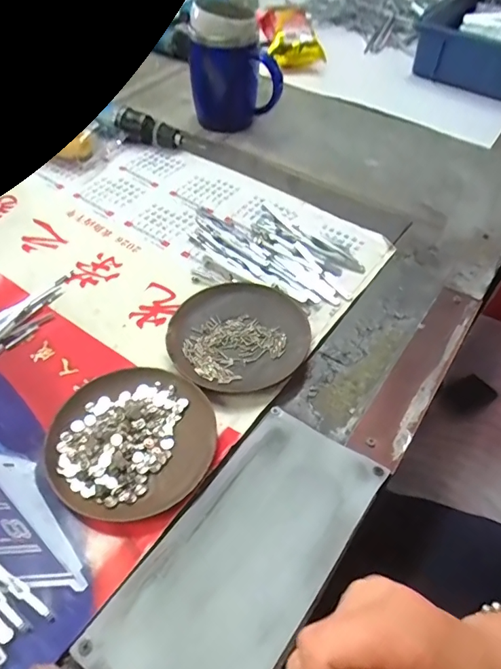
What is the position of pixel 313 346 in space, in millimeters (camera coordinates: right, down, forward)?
(54, 11, 397)

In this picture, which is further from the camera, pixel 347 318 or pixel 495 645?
pixel 347 318

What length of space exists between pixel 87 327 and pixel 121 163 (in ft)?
0.886

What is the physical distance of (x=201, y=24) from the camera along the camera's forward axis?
0.560 metres

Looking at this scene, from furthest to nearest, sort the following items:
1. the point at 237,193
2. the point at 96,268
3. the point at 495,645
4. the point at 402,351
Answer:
1. the point at 237,193
2. the point at 96,268
3. the point at 402,351
4. the point at 495,645

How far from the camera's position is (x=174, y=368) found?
365 mm

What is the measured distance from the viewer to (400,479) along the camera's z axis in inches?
35.82

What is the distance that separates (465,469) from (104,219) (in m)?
0.778

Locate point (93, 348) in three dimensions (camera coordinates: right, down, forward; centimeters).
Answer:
(-13.4, 1.2, 39.5)

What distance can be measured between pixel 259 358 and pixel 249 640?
0.197 m

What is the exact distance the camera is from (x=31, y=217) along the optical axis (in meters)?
0.509

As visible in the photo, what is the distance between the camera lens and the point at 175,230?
0.500m

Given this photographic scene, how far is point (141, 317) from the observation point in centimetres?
41.8

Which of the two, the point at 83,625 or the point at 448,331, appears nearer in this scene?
the point at 83,625

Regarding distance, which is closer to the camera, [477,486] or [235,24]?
[235,24]

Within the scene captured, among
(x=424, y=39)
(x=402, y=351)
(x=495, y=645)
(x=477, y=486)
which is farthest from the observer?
(x=477, y=486)

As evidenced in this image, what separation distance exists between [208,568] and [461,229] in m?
0.448

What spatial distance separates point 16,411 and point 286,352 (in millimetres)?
216

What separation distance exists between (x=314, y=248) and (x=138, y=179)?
0.796 feet

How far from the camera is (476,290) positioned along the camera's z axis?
44.6cm

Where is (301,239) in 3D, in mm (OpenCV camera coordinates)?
(52, -96, 474)

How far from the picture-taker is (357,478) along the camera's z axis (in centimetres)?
31.4

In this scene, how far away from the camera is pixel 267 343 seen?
0.390m
